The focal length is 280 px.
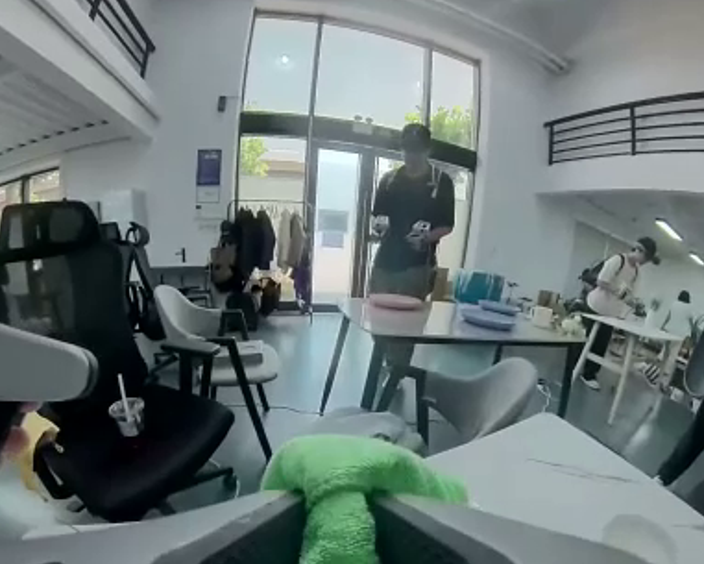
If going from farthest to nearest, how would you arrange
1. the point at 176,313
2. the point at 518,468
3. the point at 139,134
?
the point at 139,134
the point at 176,313
the point at 518,468

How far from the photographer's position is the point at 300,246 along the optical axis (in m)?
3.490

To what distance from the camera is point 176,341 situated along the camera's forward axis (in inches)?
34.96

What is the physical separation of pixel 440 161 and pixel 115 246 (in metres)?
4.327

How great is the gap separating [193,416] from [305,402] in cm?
105.5

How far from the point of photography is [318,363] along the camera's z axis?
2.357 m

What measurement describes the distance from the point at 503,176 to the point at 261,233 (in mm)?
3649

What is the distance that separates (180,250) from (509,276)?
480.5cm

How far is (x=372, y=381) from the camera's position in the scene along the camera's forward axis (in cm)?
91.9

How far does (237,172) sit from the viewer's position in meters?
3.489

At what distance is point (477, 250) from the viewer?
13.605 ft

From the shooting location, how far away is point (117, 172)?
9.679ft

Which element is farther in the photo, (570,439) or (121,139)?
(121,139)

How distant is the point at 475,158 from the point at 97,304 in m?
4.925

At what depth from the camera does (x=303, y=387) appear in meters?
1.905

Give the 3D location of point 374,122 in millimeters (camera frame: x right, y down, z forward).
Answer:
(316, -2276, 3919)

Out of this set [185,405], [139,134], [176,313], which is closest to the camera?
[185,405]

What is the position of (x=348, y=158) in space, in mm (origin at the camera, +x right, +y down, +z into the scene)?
(-46, -1758, 3973)

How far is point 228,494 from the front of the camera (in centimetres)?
84.4

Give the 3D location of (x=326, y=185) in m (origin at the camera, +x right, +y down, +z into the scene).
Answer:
(-0.350, -1.344, 3.939)

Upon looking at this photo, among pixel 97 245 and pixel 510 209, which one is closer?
pixel 97 245

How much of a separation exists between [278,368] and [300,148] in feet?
11.098

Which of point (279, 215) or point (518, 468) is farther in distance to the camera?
point (279, 215)
